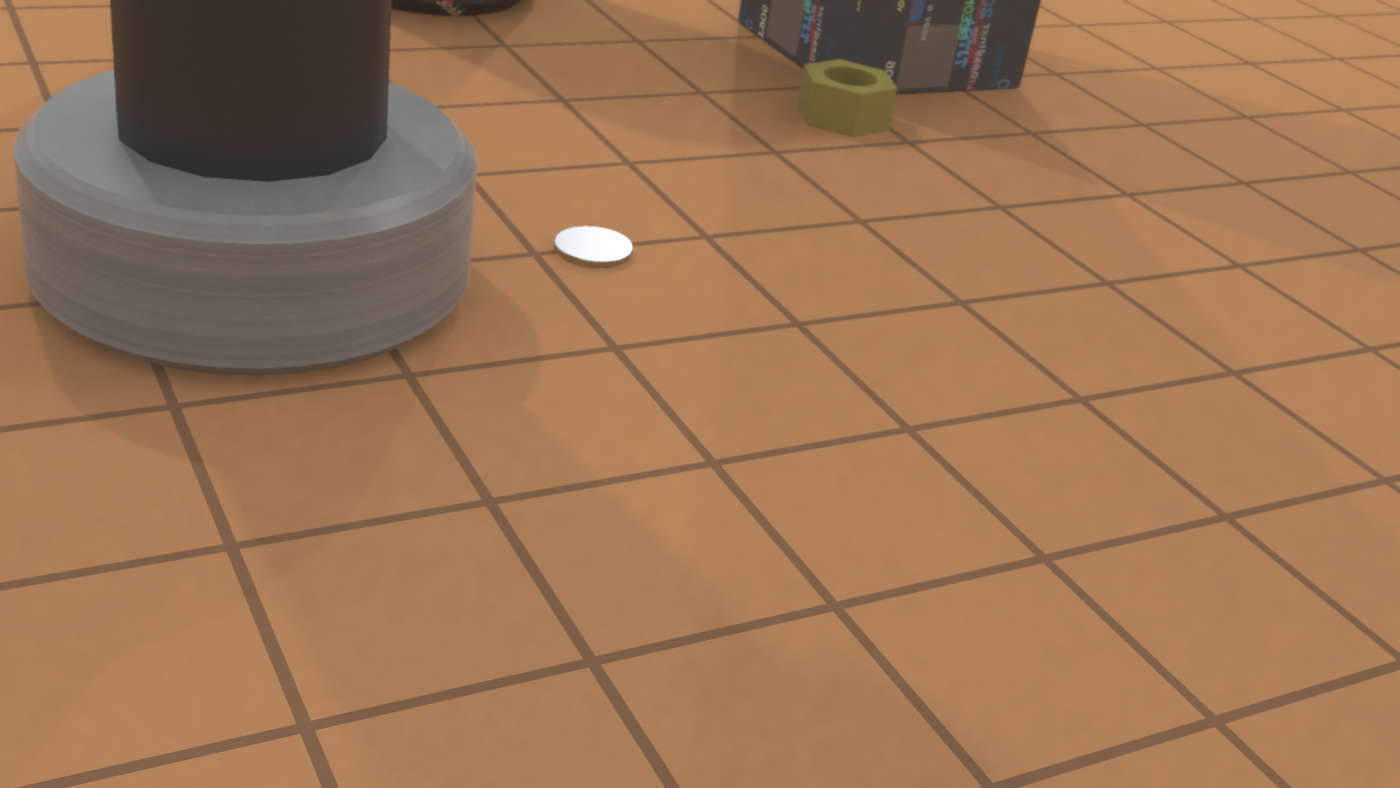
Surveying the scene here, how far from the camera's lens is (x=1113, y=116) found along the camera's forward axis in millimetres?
522

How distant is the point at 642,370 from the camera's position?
339 mm

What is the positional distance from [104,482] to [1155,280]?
264 millimetres

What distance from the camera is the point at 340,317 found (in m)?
0.31

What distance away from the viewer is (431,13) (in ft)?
1.70

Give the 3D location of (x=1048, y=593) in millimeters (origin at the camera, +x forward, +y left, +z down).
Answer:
(289, -63, 36)

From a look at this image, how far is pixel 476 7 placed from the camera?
0.52 m

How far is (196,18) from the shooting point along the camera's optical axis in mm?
295

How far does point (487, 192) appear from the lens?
0.41m

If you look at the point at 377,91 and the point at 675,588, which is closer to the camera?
the point at 675,588

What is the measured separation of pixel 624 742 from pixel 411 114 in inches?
6.59

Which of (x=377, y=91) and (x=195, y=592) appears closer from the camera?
(x=195, y=592)

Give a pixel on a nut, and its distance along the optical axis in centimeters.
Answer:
[846, 97], 46.9 centimeters

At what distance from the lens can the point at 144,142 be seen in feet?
1.03

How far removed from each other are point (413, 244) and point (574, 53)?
0.20m

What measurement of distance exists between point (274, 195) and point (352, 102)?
25 mm

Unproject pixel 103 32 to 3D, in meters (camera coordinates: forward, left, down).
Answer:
(0.467, 0.175, -0.106)

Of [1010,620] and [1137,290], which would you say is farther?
[1137,290]
